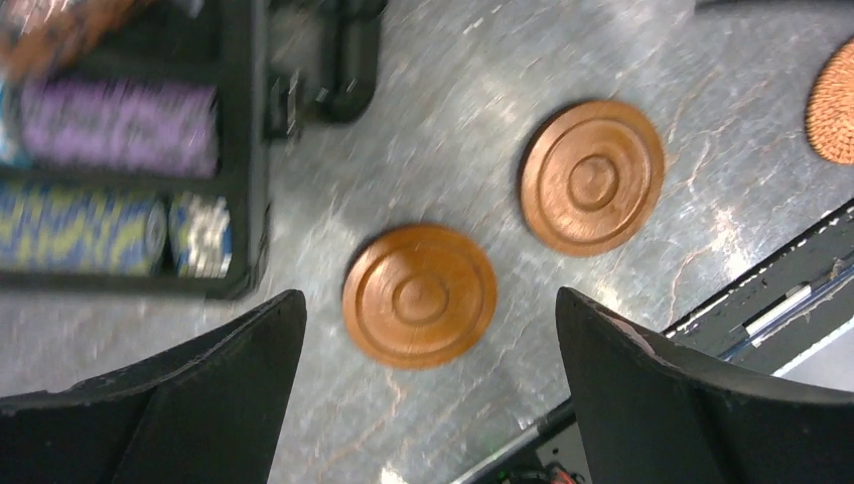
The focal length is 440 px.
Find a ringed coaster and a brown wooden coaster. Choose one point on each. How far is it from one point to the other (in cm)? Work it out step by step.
Ringed coaster: at (831, 98), depth: about 32.5 cm
Brown wooden coaster: at (419, 286), depth: about 30.2 cm
Offset across the image: about 33.9 cm
Depth offset = 32.5 - 30.2 = 2.3 cm
Straight-line distance = sqrt(offset across the image^2 + depth offset^2) = sqrt(33.9^2 + 2.3^2) = 34.0 cm
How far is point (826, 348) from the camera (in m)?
0.42
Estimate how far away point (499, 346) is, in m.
0.34
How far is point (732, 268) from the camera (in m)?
0.37
